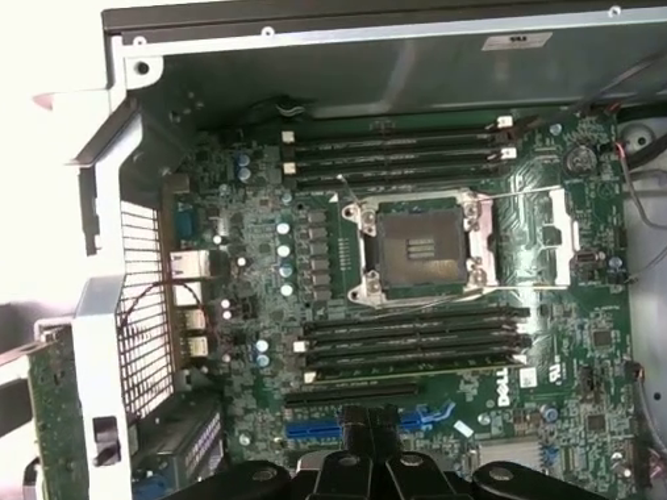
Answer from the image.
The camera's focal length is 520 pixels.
camera range to the motherboard near (579, 379):
35 cm
camera depth of the point at (571, 394):
35 cm
the point at (562, 405) distance from viewpoint:
35 cm
the point at (232, 207) depth estimate:
35 cm
camera depth of the point at (286, 7):
20 cm
lens-to-point at (191, 92) distance:
28 cm
the point at (315, 28) distance from the motherboard near (579, 379):
29 cm
